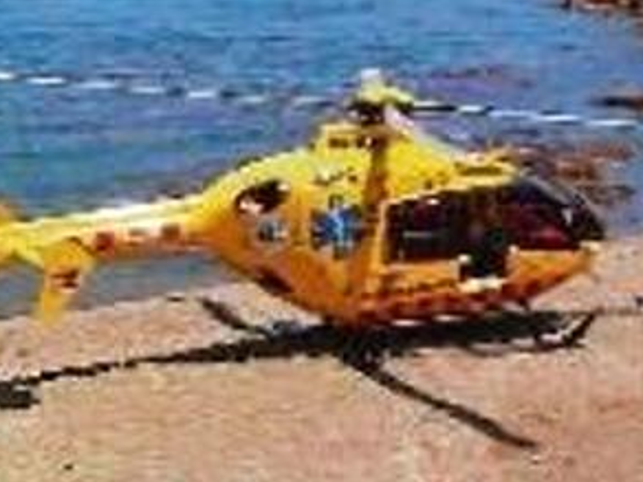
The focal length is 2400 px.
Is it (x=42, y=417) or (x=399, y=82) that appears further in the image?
(x=399, y=82)

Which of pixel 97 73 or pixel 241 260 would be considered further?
pixel 97 73

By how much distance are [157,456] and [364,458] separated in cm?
184

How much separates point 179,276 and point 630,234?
24.9 ft

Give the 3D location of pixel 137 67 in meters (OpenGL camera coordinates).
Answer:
(-4.90, 4.64, -64.15)

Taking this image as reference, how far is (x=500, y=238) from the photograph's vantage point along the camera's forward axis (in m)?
25.4

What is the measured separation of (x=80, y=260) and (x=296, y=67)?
1642 inches

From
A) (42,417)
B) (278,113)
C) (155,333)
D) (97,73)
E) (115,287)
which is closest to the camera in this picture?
(42,417)

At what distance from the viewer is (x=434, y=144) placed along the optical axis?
81.5 feet

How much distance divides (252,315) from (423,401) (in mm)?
4814

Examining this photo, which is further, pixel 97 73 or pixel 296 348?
pixel 97 73

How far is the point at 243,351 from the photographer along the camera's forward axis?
25.6m

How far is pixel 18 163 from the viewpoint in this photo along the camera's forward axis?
149ft

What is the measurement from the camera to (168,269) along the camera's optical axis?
34346 mm

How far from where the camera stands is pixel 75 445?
71.5 ft

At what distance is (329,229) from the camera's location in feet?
79.7

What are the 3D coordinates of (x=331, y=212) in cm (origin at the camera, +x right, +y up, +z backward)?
(10, 29, -2420)

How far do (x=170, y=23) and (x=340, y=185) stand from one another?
55534mm

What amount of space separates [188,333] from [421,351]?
2969mm

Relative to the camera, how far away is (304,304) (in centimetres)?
2492

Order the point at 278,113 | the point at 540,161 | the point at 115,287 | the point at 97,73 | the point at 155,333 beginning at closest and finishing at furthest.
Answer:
1. the point at 155,333
2. the point at 115,287
3. the point at 540,161
4. the point at 278,113
5. the point at 97,73

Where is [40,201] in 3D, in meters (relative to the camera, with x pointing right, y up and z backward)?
(-4.82, 0.68, -41.49)

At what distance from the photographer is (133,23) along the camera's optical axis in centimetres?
7909
